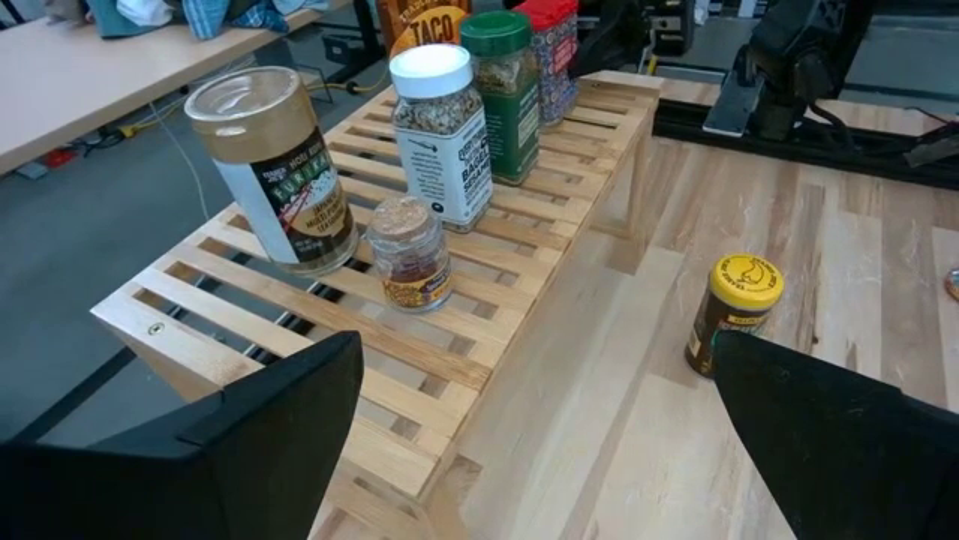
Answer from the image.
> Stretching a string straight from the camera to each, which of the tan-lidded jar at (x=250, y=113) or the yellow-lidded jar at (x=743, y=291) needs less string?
the tan-lidded jar
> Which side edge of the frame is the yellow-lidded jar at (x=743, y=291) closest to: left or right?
right
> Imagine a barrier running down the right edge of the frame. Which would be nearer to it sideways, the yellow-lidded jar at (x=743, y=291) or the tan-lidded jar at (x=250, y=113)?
the yellow-lidded jar
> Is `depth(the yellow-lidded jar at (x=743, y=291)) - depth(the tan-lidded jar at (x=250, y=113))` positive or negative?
positive
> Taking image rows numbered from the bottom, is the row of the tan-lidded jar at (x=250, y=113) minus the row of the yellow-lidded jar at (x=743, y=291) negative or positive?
positive
